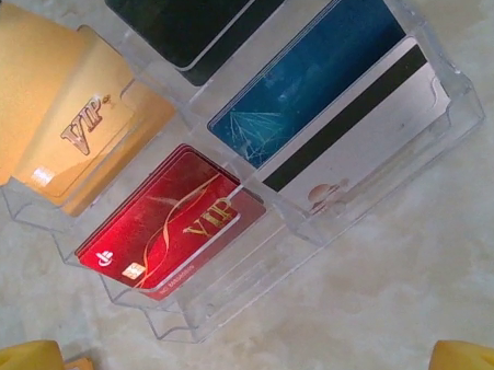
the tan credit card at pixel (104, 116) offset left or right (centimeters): 6.6 left
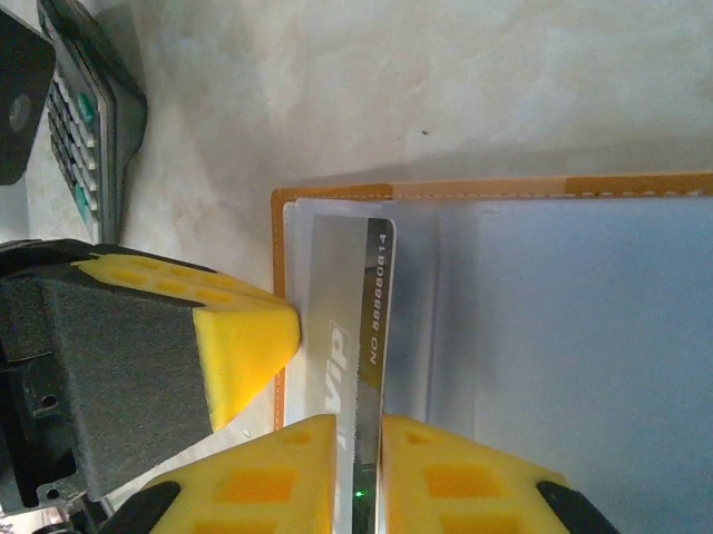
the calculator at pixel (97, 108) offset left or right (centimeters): 12.1 left
